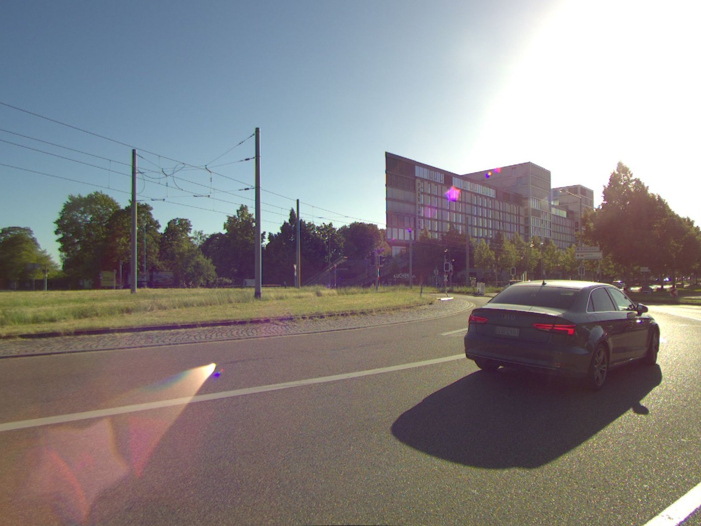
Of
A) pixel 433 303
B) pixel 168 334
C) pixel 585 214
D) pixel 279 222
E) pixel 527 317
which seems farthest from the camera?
pixel 279 222

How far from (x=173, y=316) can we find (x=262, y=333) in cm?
297

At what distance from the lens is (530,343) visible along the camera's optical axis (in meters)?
5.08

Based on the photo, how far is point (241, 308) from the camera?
528 inches

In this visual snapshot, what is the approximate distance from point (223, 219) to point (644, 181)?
59.2 metres

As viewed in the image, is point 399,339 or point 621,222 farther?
point 621,222

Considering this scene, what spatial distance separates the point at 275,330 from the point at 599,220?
164 ft

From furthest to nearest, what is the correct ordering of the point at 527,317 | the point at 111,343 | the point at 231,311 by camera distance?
the point at 231,311, the point at 111,343, the point at 527,317

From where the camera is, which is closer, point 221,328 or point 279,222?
point 221,328

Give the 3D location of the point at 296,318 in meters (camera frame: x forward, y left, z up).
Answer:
(12.19, 1.53, -1.50)

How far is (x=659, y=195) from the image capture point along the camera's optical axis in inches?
1918

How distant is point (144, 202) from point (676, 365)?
8396cm

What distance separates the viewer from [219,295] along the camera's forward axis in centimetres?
1976

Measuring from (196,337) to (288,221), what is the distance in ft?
207

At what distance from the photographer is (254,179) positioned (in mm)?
22419

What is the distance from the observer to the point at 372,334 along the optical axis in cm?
970

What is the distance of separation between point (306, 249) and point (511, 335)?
66.0 m

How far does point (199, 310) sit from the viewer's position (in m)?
12.6

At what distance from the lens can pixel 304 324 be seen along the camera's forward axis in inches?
440

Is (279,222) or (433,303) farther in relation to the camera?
(279,222)

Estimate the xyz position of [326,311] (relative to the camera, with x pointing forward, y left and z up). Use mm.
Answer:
(13864, 771, -1495)

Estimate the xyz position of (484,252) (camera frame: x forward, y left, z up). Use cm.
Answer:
(7387, -2302, 176)

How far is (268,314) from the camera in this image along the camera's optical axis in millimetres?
12384
